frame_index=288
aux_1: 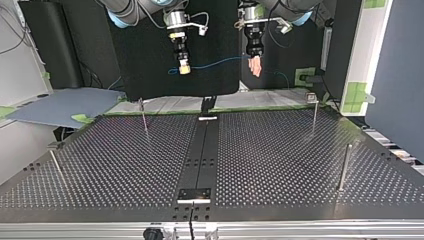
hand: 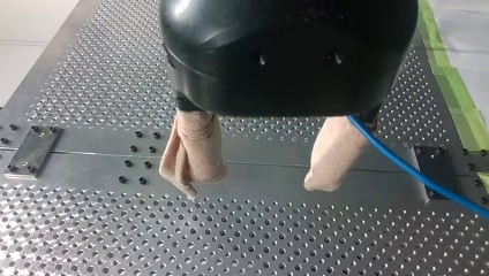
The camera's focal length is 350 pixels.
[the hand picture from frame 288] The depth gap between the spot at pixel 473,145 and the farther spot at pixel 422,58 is 14.6 cm.
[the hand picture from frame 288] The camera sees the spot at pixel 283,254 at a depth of 45.7 cm.
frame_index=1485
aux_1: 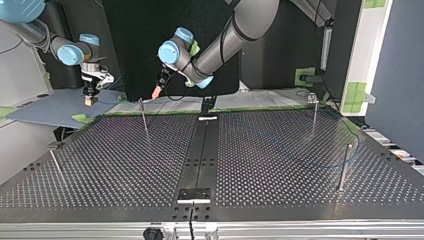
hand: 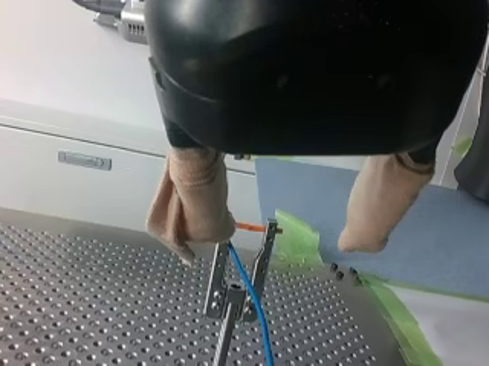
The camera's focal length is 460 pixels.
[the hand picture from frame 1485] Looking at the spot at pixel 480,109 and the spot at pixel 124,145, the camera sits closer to the spot at pixel 124,145.
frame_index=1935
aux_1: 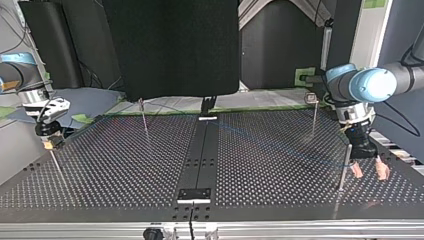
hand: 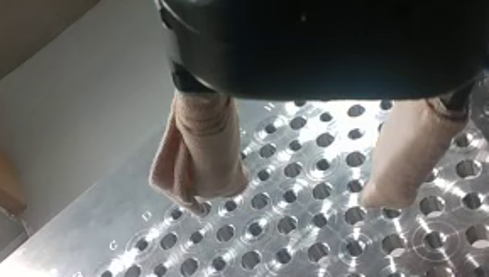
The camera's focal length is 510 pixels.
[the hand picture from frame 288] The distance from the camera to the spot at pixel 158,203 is 50.7 cm.
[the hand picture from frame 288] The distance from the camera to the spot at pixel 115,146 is 57.2 cm.
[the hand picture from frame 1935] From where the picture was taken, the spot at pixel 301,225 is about 20.1 cm away.
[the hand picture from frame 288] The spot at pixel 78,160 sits 55.3 cm from the camera.
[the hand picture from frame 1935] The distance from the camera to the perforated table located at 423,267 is 16.7 cm.
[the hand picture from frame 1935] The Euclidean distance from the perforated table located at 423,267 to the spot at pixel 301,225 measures 5.1 cm.
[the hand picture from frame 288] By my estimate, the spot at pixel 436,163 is 54.9 cm from the camera.
